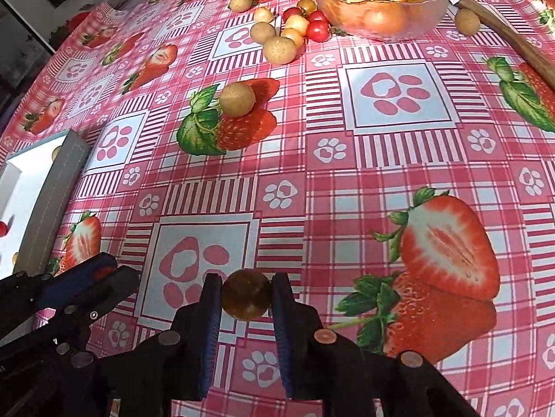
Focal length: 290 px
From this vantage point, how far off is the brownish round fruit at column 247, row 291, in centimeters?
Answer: 11.5 cm
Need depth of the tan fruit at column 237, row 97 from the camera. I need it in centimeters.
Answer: 18.9 cm
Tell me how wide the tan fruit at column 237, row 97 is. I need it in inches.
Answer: 1.0 in
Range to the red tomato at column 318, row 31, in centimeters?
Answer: 20.5 cm
